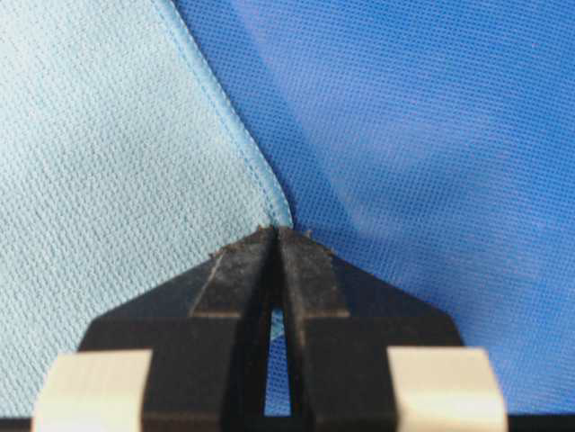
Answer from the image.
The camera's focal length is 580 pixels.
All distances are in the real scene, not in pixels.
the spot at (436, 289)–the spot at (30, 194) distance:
11 cm
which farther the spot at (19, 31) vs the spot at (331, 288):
the spot at (19, 31)
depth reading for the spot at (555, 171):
16 cm
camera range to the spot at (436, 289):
16 cm
